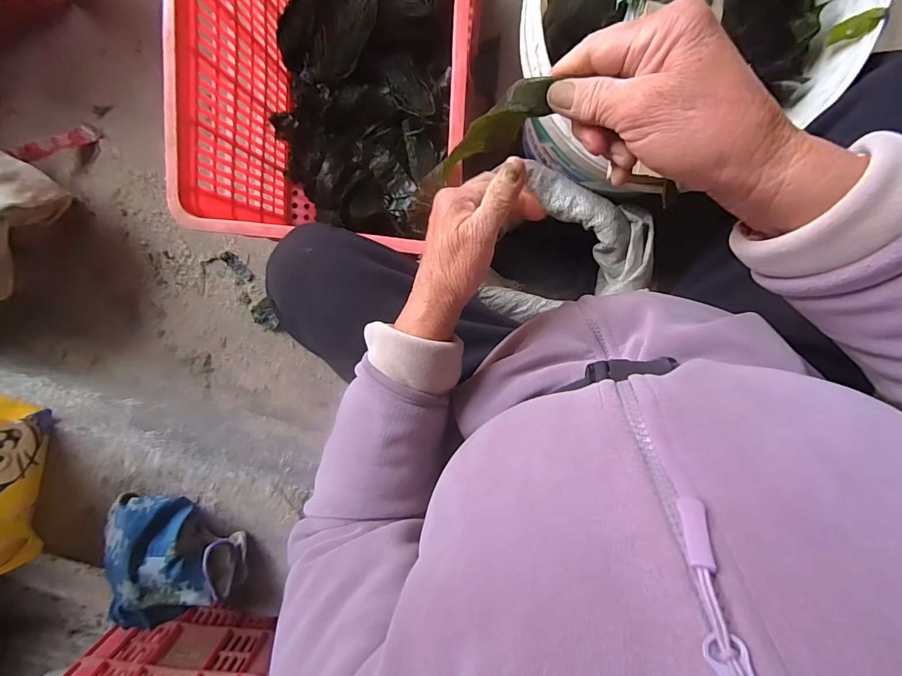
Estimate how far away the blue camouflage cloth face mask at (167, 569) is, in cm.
56.1
